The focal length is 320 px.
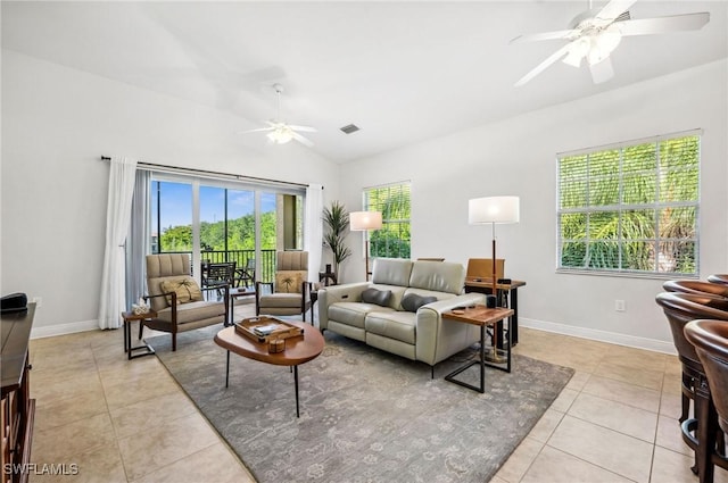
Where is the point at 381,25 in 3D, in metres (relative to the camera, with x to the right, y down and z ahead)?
(0.17, -2.04, 2.98)

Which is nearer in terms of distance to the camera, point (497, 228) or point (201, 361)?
point (201, 361)

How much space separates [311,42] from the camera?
10.8ft

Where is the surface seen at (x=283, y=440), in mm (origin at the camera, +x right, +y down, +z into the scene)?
(-483, 1198, 1901)

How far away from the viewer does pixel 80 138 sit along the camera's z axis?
3.97 meters

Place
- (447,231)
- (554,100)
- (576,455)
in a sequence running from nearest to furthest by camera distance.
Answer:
(576,455), (554,100), (447,231)

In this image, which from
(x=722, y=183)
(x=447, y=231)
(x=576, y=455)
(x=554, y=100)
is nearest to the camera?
(x=576, y=455)

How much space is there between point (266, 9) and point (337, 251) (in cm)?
437

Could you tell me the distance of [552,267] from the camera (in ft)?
13.1

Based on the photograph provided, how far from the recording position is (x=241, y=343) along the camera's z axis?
2.37 metres

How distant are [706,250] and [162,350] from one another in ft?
18.4

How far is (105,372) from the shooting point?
2.87m

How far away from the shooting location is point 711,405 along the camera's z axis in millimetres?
1442

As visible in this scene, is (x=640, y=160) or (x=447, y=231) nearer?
(x=640, y=160)

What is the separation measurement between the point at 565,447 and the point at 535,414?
31 centimetres

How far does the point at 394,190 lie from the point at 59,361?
495cm

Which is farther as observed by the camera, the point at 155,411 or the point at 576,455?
the point at 155,411

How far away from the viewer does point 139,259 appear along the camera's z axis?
448 cm

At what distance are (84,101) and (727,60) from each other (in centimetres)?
698

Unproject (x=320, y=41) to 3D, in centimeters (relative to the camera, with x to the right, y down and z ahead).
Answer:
(-45, -207, 326)

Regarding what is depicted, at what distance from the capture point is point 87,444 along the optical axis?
73.9 inches

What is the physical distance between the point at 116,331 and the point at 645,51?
21.6 ft

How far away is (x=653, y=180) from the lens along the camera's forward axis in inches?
133
